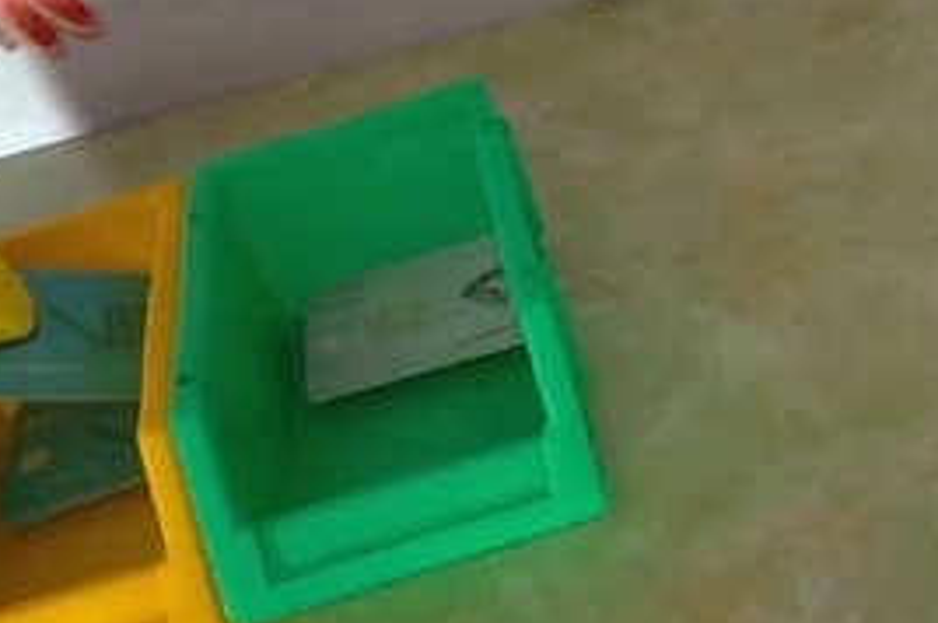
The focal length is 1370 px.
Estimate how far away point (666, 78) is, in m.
0.647
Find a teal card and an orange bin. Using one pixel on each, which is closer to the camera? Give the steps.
Teal card: pixel (89, 348), depth ≈ 48.8 cm
Orange bin: pixel (96, 593), depth ≈ 41.1 cm
Compare the depths: 41.1 < 48.8
Answer: orange bin
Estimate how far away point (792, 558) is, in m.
0.421
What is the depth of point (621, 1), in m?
0.710
